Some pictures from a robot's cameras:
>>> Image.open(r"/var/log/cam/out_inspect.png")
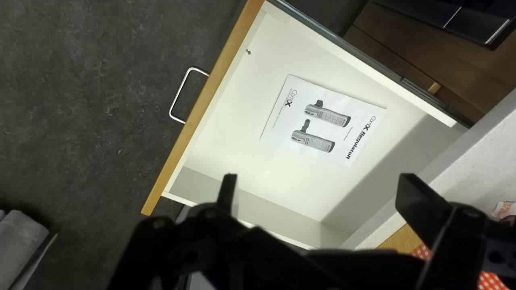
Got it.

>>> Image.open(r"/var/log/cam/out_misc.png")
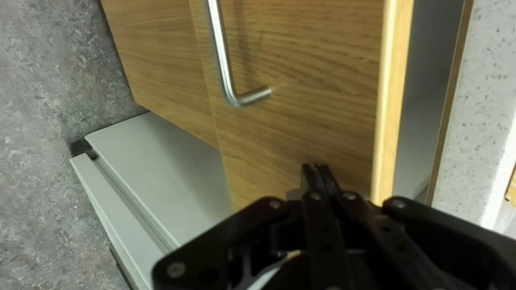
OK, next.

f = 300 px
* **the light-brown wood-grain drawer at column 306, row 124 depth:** 16.7 centimeters
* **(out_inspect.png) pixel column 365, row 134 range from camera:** 56.8 centimeters
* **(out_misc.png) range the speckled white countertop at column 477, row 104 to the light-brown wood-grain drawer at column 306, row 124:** 9.7 centimeters
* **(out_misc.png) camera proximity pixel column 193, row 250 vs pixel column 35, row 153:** pixel column 193, row 250
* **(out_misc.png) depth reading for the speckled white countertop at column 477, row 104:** 16.6 centimeters
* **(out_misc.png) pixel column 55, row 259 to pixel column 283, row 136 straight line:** 98.4 centimeters
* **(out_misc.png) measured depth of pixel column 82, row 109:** 80.9 centimeters
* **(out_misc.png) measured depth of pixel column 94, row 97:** 82.1 centimeters
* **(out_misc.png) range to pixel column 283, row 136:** 18.5 centimeters
